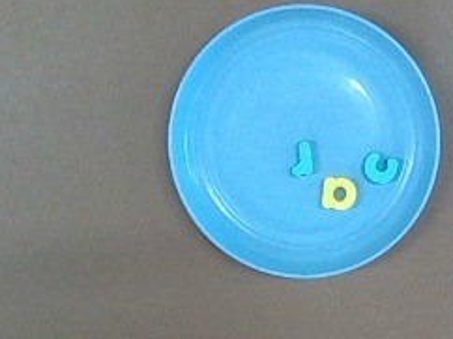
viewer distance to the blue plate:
54.3 cm
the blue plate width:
19.8 cm
